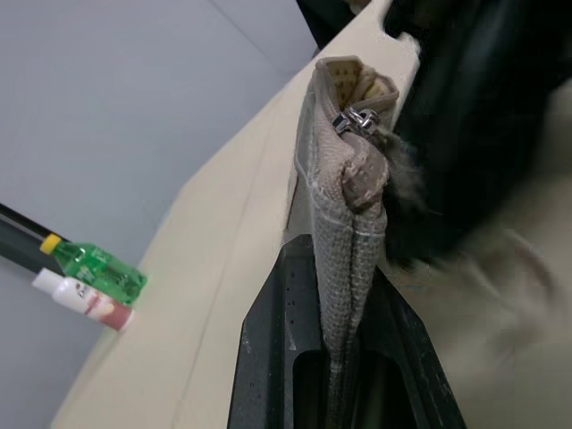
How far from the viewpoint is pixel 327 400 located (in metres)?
0.06

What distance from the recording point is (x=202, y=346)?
307mm

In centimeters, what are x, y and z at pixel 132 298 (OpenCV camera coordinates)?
(-26.4, 13.6, 60.7)

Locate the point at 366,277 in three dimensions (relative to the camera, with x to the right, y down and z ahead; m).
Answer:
(0.014, 0.010, 0.061)

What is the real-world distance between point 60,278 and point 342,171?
0.58 meters

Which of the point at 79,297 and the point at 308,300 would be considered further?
the point at 79,297

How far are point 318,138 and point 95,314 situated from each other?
561 millimetres

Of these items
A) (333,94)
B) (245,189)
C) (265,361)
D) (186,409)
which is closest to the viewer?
(265,361)

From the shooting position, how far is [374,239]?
0.200 feet

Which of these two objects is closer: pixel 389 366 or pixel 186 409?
pixel 389 366

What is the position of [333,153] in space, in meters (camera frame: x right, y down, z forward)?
(0.009, -0.012, 0.066)

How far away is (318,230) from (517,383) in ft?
0.29

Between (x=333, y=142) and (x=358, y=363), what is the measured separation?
0.04 metres

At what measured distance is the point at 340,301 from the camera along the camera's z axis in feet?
0.20

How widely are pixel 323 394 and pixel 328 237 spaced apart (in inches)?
1.09

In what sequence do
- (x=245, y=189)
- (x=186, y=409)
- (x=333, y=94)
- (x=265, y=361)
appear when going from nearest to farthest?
(x=265, y=361), (x=333, y=94), (x=186, y=409), (x=245, y=189)

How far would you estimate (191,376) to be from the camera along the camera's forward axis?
29.0 cm

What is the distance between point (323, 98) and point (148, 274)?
0.62 m

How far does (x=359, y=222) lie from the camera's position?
61mm

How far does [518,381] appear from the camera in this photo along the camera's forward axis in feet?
0.34

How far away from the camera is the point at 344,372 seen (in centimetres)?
6.2

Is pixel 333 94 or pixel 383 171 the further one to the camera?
pixel 333 94

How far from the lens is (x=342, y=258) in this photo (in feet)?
0.20
